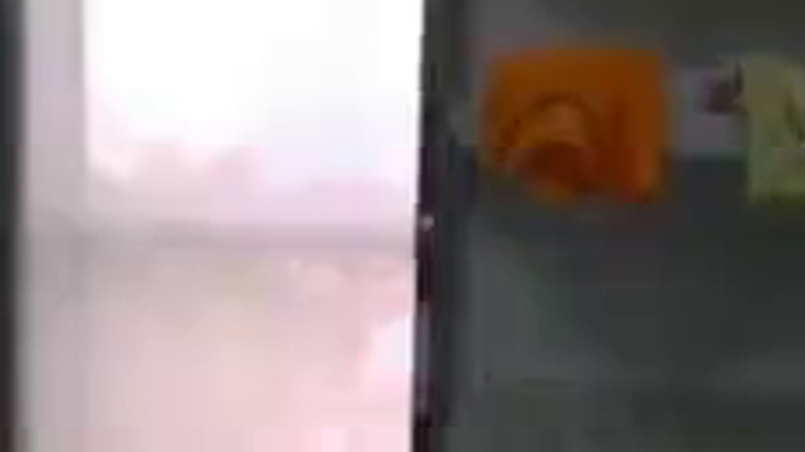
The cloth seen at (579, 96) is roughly 7.2 inches across.
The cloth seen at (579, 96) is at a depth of 44.8 inches.
